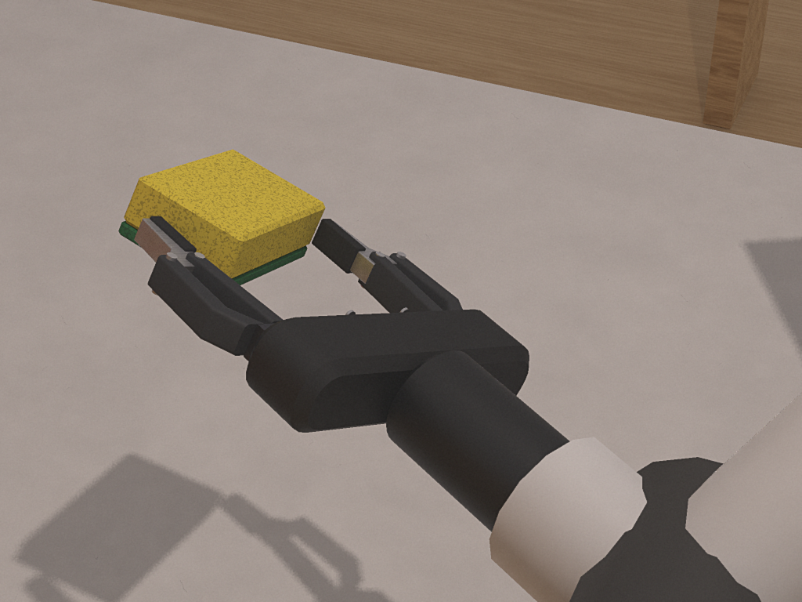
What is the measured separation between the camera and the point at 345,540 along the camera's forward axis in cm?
98.0

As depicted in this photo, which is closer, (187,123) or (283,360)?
(283,360)

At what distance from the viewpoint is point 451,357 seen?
0.70 m

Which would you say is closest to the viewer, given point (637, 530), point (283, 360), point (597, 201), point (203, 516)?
point (637, 530)

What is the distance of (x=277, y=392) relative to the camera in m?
0.68

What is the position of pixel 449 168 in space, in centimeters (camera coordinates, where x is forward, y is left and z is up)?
(129.8, -3.6, 9.7)

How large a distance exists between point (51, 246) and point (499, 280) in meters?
0.31

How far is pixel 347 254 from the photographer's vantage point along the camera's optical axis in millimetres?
813

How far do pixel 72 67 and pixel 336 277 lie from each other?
35.9 centimetres

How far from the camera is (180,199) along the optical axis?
754 millimetres

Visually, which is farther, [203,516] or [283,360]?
[203,516]

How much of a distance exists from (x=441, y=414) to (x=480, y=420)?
1.7 cm

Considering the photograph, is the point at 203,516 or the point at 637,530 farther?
the point at 203,516

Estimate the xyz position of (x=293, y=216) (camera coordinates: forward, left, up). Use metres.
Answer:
(0.790, 0.048, 0.038)

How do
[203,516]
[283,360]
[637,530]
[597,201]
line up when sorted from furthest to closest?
[597,201] > [203,516] > [283,360] > [637,530]

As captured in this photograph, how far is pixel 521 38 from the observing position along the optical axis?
320.5 cm

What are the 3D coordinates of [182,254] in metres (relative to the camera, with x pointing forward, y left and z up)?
(0.727, 0.090, 0.019)

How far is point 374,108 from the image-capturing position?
4.483ft

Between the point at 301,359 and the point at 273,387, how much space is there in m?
0.02

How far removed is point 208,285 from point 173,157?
0.60 metres

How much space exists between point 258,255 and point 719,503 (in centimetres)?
24.7

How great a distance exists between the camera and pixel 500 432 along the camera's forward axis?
0.68m

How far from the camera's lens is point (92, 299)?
45.65 inches
